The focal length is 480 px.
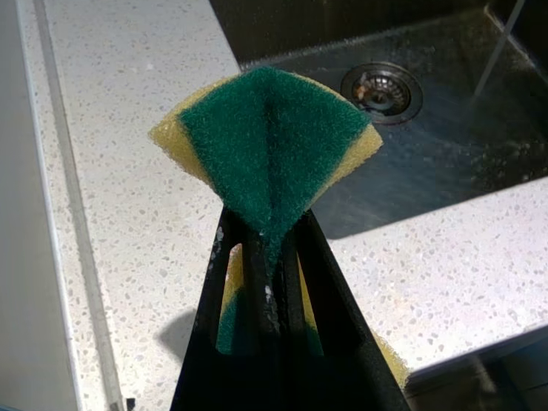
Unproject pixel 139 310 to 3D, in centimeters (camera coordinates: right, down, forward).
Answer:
(-9.0, 7.0, 31.1)

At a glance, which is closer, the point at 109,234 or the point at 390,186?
the point at 109,234

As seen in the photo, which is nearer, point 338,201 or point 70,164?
point 70,164

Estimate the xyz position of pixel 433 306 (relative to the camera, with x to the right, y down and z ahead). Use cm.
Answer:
(10.4, 6.7, 32.5)

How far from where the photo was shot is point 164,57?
0.435 m

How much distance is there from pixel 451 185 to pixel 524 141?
0.138 metres

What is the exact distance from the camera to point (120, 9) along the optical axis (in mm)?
466

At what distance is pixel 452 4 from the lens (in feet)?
2.591

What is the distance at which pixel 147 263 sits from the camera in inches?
12.93

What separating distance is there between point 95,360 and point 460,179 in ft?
1.784

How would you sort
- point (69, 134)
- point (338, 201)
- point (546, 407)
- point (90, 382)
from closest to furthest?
point (90, 382), point (69, 134), point (338, 201), point (546, 407)

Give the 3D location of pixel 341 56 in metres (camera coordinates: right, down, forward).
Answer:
(0.100, -0.226, 0.756)

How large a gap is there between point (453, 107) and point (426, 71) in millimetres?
74

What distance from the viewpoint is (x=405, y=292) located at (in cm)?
32.9

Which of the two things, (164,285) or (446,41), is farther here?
(446,41)

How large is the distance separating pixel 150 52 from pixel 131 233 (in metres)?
0.188

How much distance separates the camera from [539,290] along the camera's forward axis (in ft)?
1.103

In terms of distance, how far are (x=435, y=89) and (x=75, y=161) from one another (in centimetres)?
56.1

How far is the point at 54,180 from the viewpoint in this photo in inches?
12.08

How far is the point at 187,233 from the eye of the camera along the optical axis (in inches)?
13.47

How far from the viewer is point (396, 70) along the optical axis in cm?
75.5

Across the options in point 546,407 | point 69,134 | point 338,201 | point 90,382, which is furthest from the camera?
point 546,407

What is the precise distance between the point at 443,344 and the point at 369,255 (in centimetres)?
7.3
